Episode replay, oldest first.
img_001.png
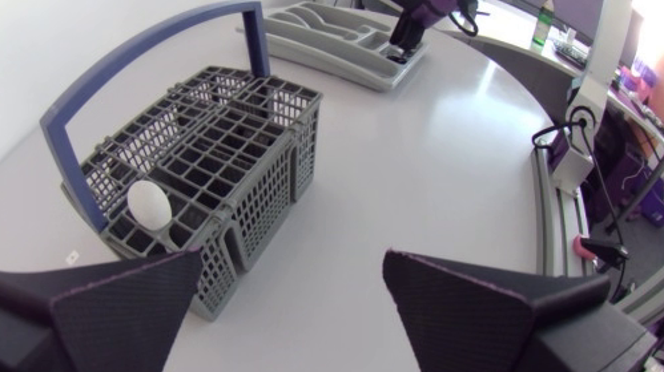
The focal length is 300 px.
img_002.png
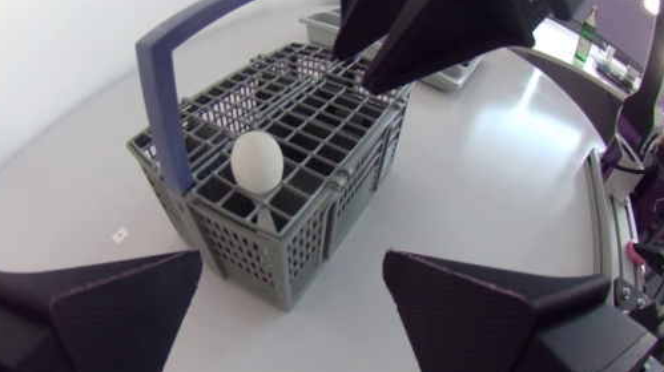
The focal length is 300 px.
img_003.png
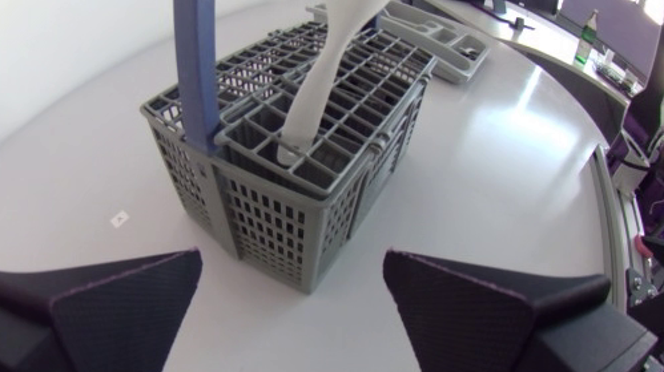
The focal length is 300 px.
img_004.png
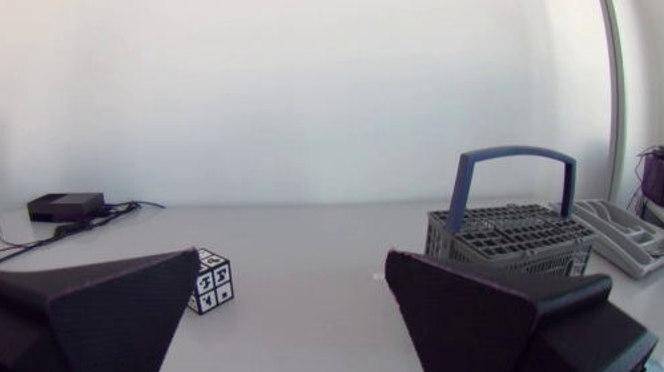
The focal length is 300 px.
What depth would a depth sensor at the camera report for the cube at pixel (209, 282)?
around 33.9 cm

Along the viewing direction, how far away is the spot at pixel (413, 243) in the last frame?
around 57.1 cm

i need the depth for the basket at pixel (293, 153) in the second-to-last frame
around 14.7 cm

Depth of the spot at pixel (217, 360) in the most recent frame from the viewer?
around 25.9 cm

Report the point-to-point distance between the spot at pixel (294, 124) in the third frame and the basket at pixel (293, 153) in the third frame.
around 1.4 cm

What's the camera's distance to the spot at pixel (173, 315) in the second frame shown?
around 7.6 cm

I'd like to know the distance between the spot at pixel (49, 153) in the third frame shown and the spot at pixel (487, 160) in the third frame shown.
around 60.0 cm

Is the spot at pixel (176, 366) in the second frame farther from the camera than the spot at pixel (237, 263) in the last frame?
no

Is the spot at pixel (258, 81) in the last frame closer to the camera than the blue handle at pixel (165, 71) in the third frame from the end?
no

